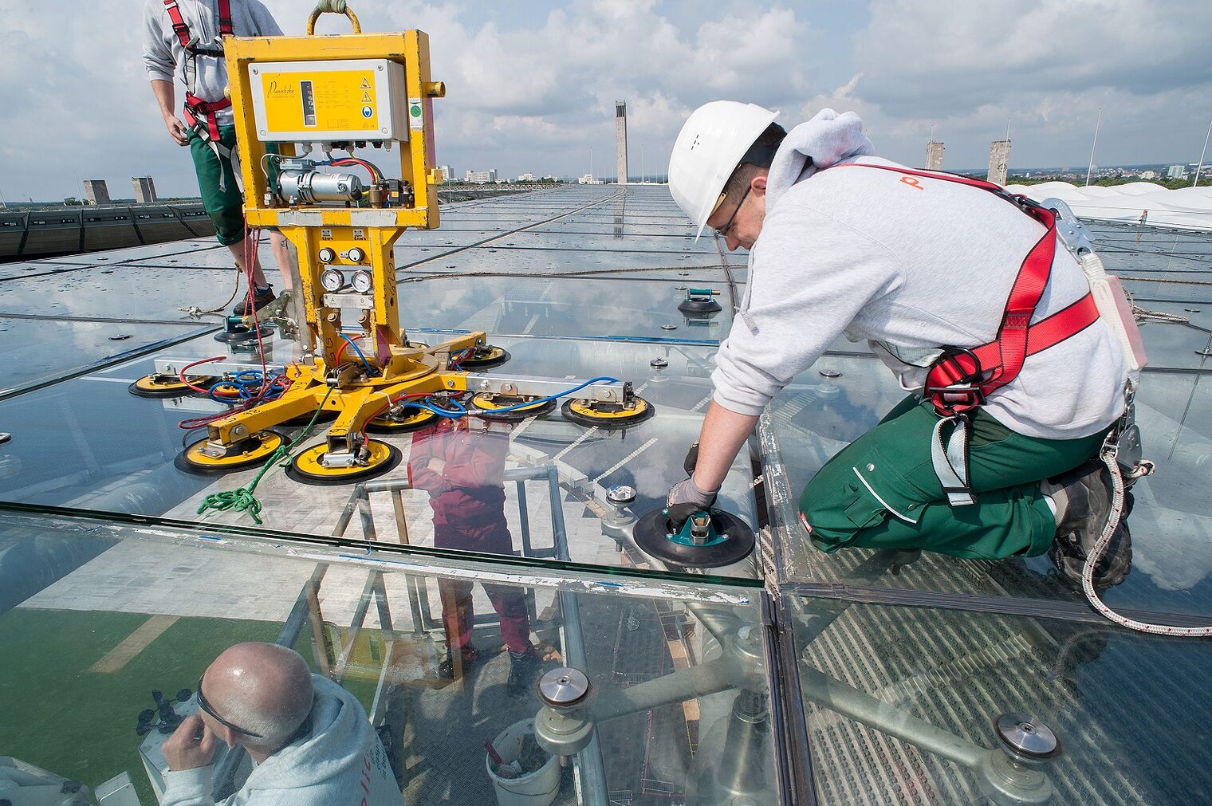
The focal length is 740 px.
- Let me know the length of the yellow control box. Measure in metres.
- 0.44 m.
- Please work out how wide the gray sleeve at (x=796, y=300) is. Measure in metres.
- 0.20 m.
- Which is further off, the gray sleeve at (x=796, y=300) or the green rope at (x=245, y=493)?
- The green rope.
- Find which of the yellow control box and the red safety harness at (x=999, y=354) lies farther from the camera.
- The yellow control box.
